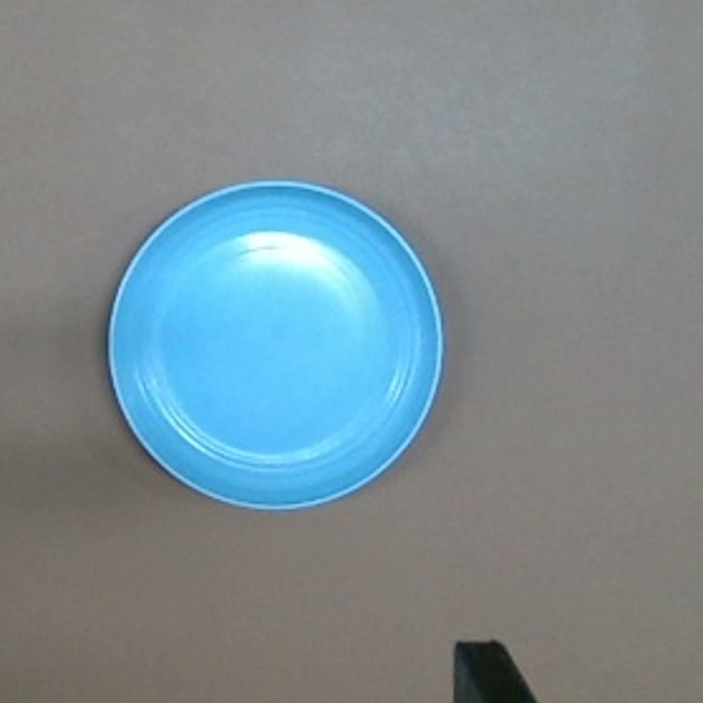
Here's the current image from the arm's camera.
width across the blue plate at (275,323) = 19.8 centimetres
